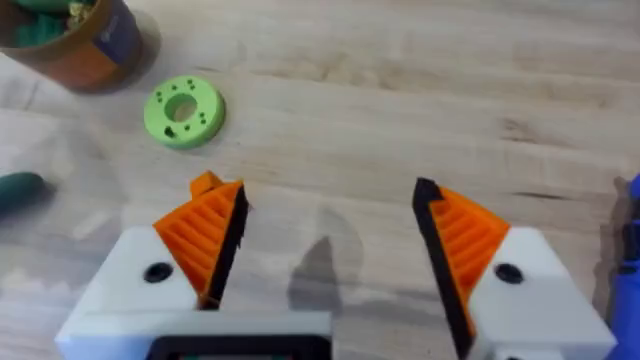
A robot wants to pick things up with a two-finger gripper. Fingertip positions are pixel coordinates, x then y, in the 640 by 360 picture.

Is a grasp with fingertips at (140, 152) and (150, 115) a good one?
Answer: No

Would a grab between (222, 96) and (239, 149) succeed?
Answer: No

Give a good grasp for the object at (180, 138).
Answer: [[149, 145], [185, 116]]

